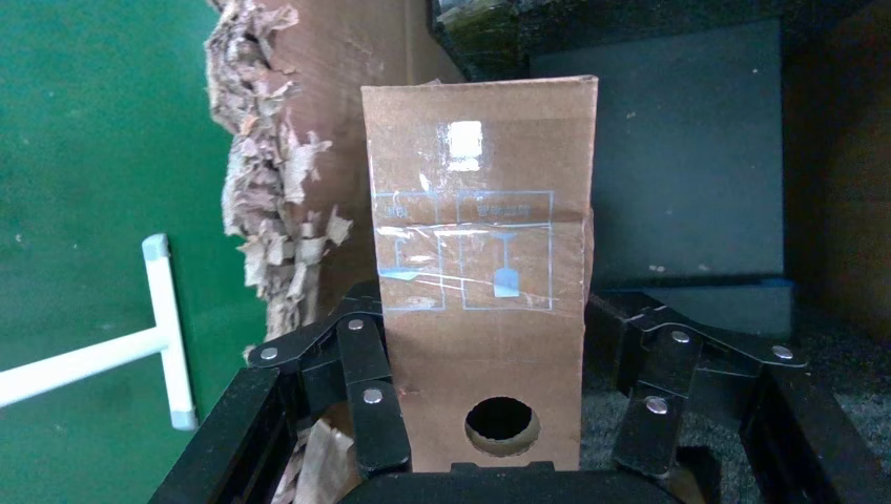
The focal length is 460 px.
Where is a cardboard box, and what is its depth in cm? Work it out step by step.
Pixel: (480, 147)
Edges: (380, 275), (589, 272)
Apparent size = √((589 − 380)² + (275 − 272)²) = 209 px
True size ≈ 5.6 cm
Depth = focal length × true size ÷ apparent size = 460 × 5.6 ÷ 209 = 12.3 cm
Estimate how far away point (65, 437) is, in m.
1.207
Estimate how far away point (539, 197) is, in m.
0.115
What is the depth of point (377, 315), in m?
0.132
